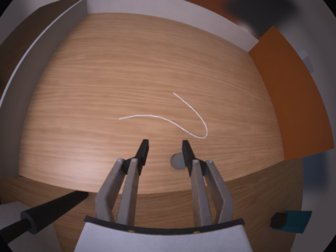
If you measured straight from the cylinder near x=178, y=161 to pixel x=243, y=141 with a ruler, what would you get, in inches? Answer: 13.4in
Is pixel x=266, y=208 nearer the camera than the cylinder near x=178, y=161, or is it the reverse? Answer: the cylinder near x=178, y=161
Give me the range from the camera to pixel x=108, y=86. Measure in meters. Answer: 0.376m
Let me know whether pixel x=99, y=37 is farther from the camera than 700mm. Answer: no
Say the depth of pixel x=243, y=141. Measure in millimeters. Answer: 480mm
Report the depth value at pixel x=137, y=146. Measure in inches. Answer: 13.7in
